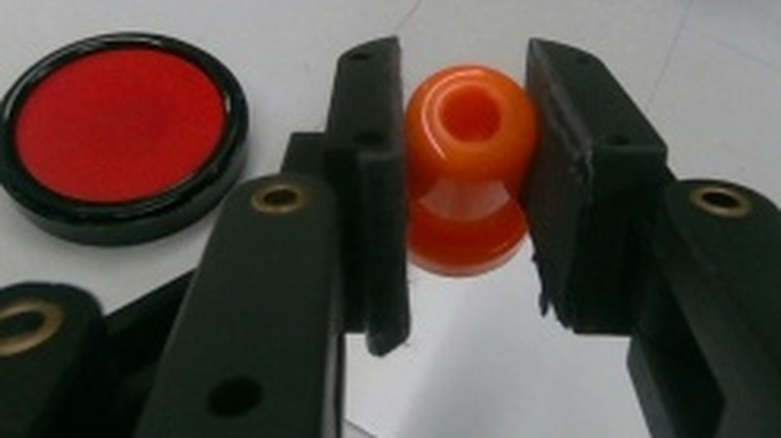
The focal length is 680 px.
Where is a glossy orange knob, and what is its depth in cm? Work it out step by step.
Pixel: (467, 108)
Edge pixels: (472, 67), (472, 272)
Apparent size = 272 - 67 = 205 px
Physical size ≈ 3.1 cm
Distance = focal length * physical size / apparent size = 680 * 3.1 / 205 = 10.3 cm
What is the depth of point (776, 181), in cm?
22.8
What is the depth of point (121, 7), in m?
0.23
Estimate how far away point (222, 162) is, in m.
0.19
